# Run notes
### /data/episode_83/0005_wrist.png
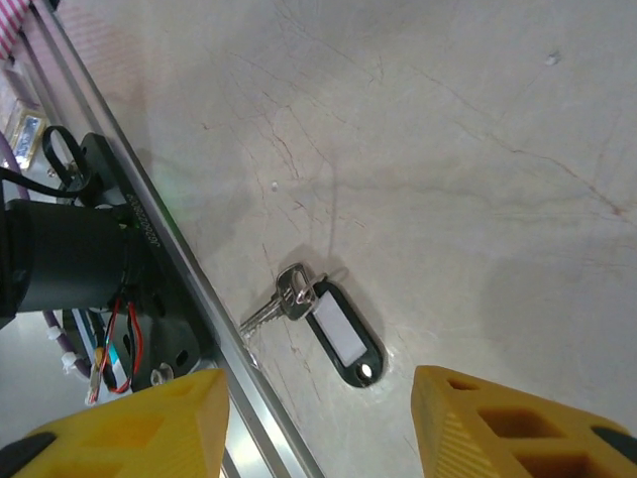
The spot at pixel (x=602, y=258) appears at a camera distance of 121 millimeters.
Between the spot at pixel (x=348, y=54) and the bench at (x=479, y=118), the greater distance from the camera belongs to the spot at pixel (x=348, y=54).
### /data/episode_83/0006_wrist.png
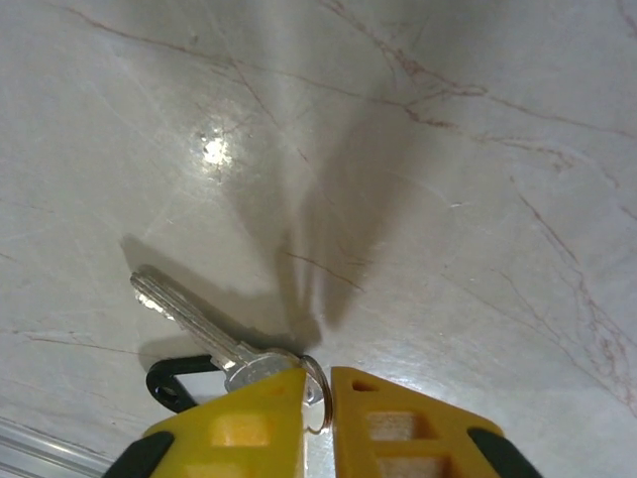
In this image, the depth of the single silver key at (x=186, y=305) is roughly 92 millimeters.
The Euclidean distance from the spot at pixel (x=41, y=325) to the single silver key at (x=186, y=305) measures 48 millimeters.
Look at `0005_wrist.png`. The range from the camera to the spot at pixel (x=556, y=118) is 130 millimeters.
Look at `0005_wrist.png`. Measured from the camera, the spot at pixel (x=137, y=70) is 273 millimeters away.
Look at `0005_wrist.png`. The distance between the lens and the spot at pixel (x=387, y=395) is 157 millimeters.
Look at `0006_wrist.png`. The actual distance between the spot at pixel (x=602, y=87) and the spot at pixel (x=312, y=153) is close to 42 millimeters.
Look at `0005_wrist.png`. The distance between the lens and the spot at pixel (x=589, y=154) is 125 millimeters.
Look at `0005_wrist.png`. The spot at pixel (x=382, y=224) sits 163 millimeters from the camera.
